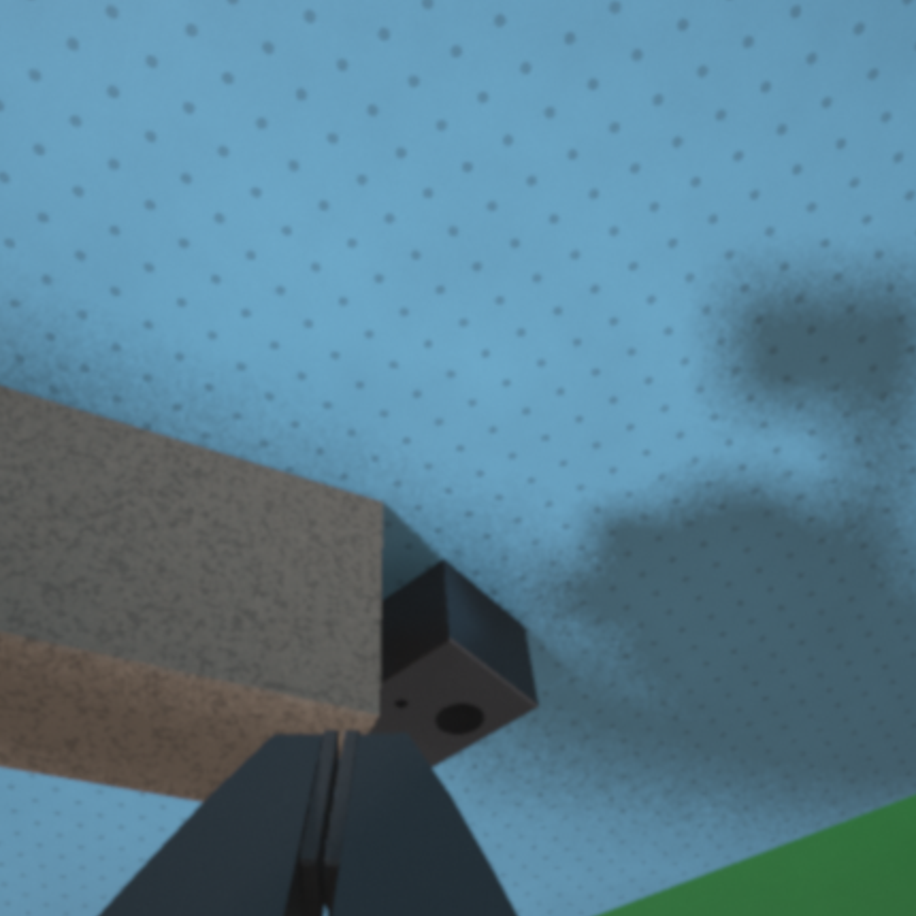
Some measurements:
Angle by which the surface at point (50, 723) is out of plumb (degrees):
90°
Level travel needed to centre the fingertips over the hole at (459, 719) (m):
0.14 m
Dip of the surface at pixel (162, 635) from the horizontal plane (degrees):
90°
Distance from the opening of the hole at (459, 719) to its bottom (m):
0.01 m
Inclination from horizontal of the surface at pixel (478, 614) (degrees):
90°
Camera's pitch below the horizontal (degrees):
54°
